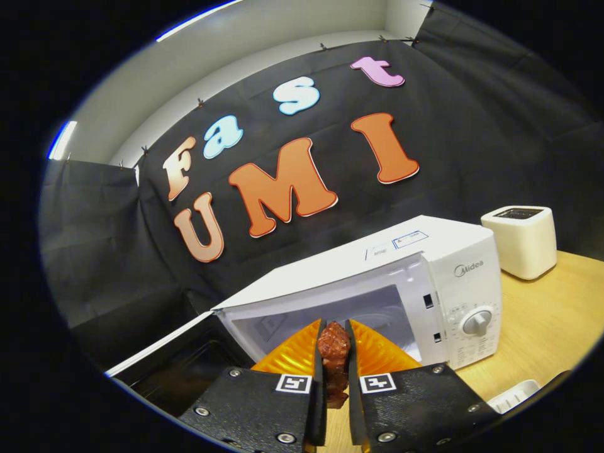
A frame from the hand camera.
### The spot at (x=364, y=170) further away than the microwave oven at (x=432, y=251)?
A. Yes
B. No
A.

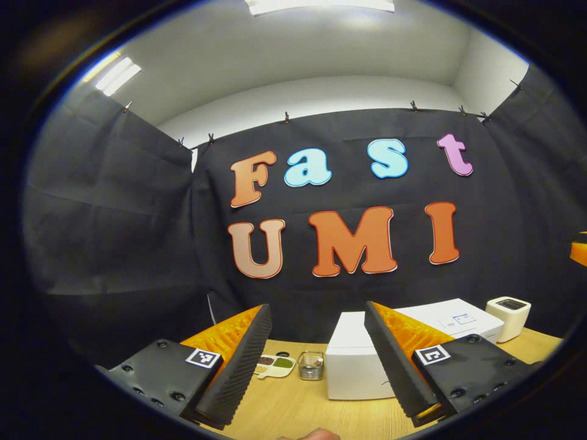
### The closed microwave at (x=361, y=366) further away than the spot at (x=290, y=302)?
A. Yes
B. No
B.

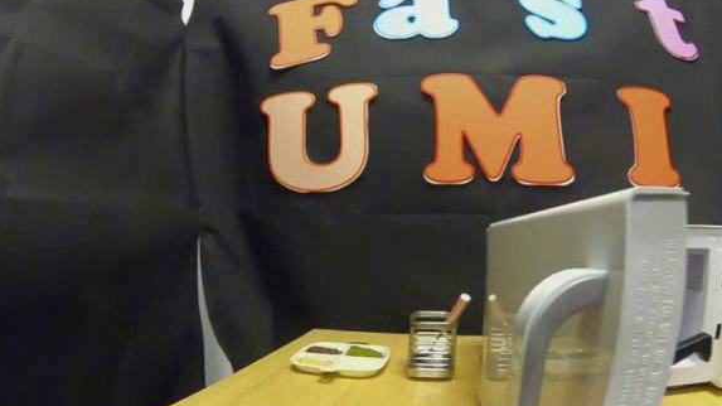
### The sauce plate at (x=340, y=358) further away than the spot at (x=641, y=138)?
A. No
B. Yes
A.

